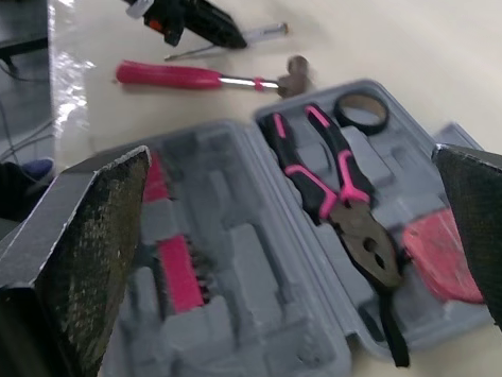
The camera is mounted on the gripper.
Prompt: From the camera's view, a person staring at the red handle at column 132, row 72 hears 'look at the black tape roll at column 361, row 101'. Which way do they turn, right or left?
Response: right

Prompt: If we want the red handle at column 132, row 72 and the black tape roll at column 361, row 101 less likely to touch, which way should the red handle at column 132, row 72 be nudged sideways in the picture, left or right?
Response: left

